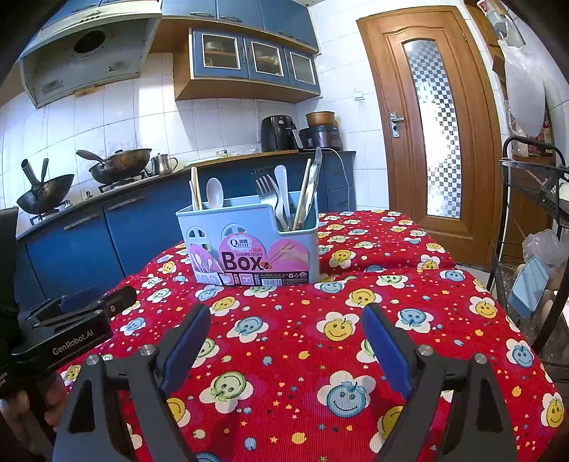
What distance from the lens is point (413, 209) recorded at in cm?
133.0

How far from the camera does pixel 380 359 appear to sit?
0.273 feet

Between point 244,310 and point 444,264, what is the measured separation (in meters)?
0.292

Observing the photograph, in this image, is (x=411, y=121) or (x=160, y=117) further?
(x=411, y=121)

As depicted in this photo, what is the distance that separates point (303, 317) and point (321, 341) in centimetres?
3.9

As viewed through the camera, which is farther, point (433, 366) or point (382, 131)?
point (382, 131)

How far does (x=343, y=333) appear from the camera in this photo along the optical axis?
0.176m

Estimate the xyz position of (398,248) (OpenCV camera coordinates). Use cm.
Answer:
(17.8, 0.3, 31.0)

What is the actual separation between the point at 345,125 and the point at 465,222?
1137 mm

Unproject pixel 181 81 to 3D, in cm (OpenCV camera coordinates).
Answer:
(-60.4, -96.5, 88.8)

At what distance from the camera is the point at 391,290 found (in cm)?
21.8

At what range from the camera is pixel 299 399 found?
0.399 ft

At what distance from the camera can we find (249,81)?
1045 mm

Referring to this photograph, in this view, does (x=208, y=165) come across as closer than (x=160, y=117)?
Yes

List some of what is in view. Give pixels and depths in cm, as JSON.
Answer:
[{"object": "black air fryer", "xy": [279, 133], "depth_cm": 126.1}, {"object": "pale blue utensil box", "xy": [248, 245], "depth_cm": 26.1}, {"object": "white spoon", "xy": [214, 194], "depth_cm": 30.4}, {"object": "metal fork", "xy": [264, 190], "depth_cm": 29.2}, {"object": "wooden door", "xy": [430, 131], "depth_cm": 103.5}]

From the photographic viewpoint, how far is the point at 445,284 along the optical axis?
0.668 feet

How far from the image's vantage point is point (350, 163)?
1531 mm

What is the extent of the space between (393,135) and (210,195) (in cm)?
143.2
